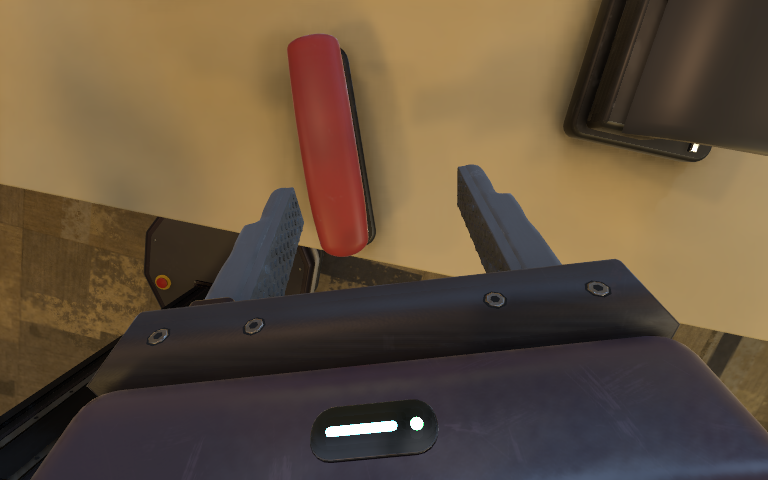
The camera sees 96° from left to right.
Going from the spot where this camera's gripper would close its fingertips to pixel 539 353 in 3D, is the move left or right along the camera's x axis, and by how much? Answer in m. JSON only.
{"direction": "right", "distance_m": 0.030}

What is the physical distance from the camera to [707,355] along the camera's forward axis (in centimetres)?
138.4

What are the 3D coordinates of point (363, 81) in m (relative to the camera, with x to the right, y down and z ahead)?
(-0.015, -0.118, 0.258)

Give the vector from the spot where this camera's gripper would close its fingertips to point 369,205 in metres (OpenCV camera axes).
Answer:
(-0.008, -0.006, 0.110)

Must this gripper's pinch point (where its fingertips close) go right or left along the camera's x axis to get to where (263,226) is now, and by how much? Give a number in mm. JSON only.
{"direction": "left", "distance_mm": 42}

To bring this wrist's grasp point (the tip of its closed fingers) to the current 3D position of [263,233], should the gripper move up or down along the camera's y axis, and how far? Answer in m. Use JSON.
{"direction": "down", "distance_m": 0.018}

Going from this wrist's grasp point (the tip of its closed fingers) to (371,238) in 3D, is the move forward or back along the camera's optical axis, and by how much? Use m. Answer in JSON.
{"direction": "forward", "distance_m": 0.116}

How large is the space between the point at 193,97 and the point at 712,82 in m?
0.339

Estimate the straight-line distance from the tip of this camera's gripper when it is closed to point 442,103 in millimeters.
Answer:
136

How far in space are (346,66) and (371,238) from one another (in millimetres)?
128

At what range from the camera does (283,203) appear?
0.477 feet

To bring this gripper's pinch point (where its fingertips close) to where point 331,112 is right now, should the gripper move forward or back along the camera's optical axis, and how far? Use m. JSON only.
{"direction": "forward", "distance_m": 0.051}

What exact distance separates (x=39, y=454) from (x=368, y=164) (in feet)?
2.009

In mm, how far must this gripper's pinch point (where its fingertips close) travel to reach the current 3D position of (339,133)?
73

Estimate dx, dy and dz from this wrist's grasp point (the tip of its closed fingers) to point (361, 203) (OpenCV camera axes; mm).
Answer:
(-11, -3, 61)

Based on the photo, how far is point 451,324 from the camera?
0.067 m

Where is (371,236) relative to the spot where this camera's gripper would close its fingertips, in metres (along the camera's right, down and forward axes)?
(-0.007, 0.018, 0.115)

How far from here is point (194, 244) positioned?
1.038 metres

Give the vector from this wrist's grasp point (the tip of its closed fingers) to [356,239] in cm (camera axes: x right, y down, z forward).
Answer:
(-1.5, 2.0, 6.5)

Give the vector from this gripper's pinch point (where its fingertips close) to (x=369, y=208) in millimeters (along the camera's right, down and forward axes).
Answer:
(-8, -4, 110)
